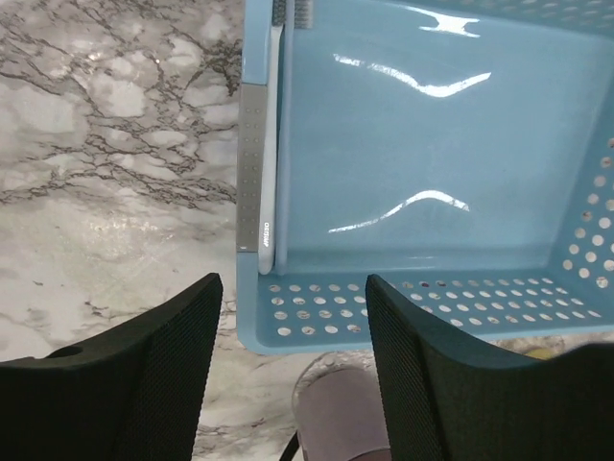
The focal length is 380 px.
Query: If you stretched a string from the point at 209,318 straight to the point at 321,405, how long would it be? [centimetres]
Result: 21.0 cm
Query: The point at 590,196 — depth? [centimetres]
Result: 30.4 cm
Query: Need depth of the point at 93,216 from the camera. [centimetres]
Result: 24.6 cm
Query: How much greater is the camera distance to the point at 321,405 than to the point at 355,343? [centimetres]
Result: 7.7 cm
